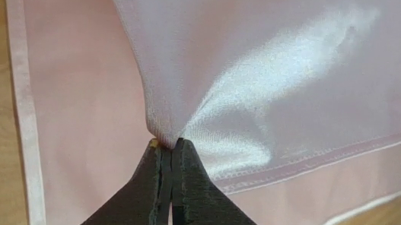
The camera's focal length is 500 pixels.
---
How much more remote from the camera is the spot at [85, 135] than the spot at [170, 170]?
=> Around 14.9 centimetres deeper.
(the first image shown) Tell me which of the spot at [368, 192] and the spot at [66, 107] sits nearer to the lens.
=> The spot at [66, 107], I think.
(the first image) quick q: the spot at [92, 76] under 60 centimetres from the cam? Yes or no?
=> yes
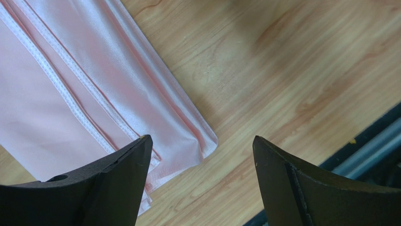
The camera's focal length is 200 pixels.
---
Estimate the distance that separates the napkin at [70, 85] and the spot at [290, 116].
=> That's roughly 22.7 centimetres.
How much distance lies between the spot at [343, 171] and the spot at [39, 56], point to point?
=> Straight line: 35.3 centimetres.
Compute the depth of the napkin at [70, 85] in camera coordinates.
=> Maybe 19.0 centimetres.
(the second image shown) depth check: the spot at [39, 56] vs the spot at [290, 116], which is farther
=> The spot at [290, 116] is deeper.
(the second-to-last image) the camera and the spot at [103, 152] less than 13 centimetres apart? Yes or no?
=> no
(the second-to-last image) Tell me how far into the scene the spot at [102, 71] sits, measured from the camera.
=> 26.1 centimetres, roughly.
